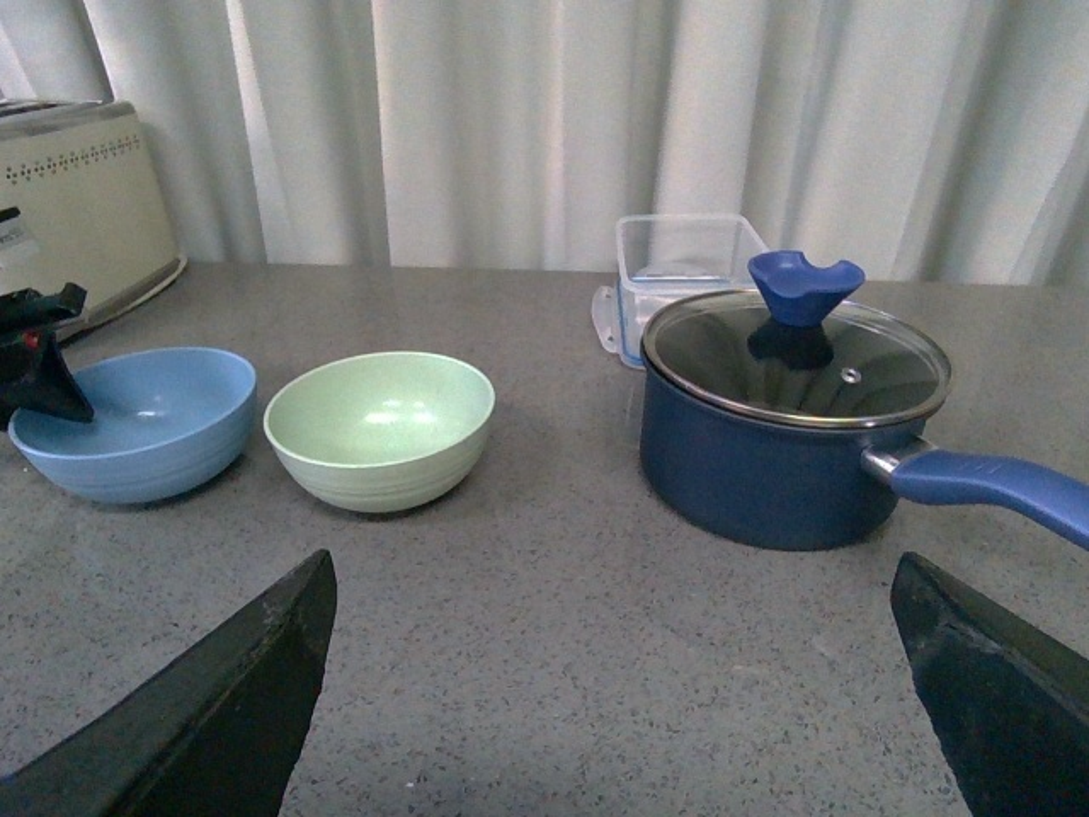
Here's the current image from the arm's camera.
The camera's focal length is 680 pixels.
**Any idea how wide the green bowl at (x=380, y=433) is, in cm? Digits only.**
12.4

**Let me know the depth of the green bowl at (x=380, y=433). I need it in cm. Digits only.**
45.8

